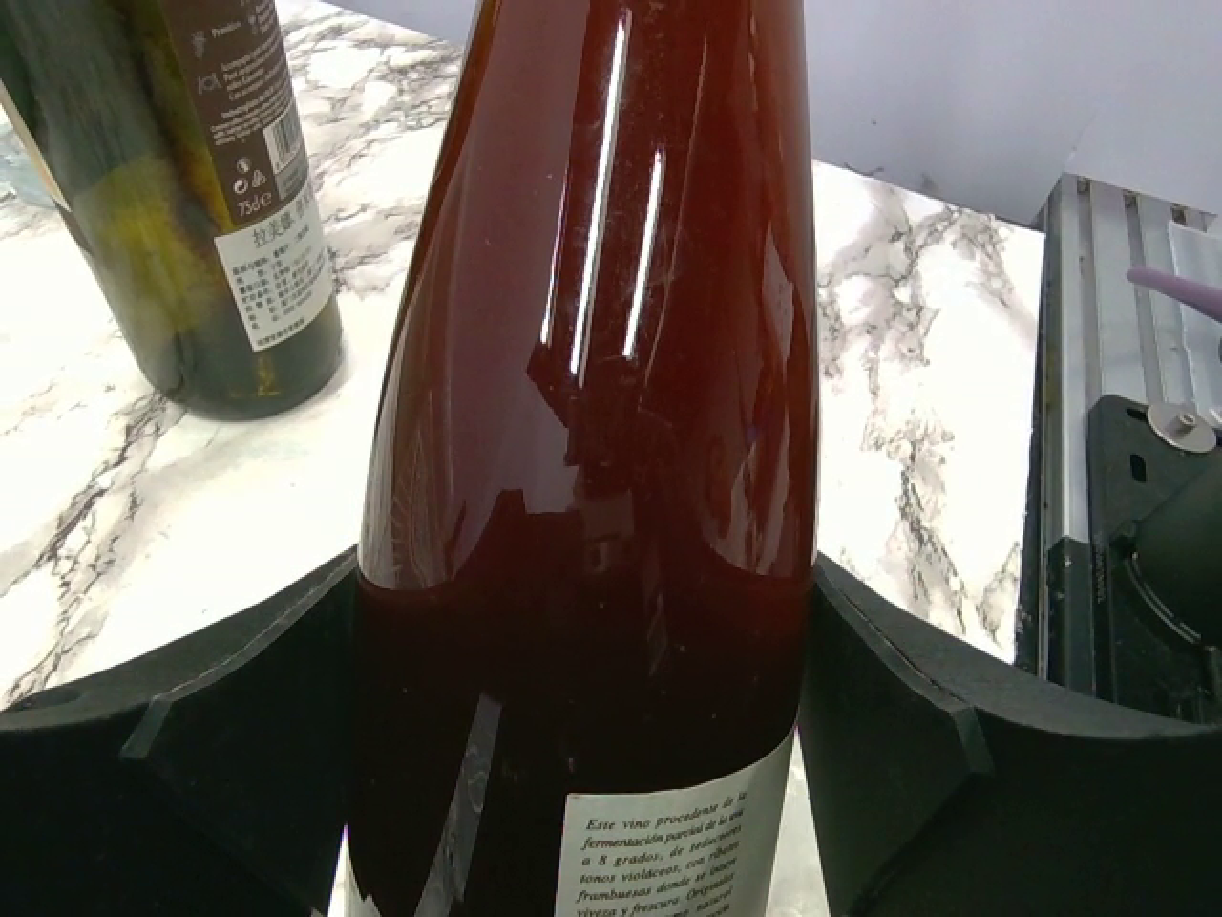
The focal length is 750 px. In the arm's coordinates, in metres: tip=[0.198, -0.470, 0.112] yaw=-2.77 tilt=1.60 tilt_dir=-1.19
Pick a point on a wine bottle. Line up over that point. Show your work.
Wine bottle: at (594, 383)
Going straight down, the gripper lands at: (583, 562)
Error right in the image ≈ -0.004 m
Error up in the image ≈ -0.019 m (measured parallel to the ground, though from here the point appears above the landing spot)
Image right, in the arm's axes = (cos(yaw), sin(yaw)) = (cos(-2.77), sin(-2.77)) = (-0.932, -0.363)
Image up, in the arm's axes = (-sin(yaw), cos(yaw)) = (0.363, -0.932)
Move = error right × image right + error up × image up = -0.004 × (-0.932, -0.363) + (-0.019) × (0.363, -0.932) = (-0.003, 0.019) m
New position = tip + move = (0.198, -0.470) + (-0.003, 0.019) = (0.195, -0.451) m
Length of the move = √((-0.003)² + 0.019²) = 0.019 m
Already lined up (within 0.02 m)? 0.019 < 0.02, so yes
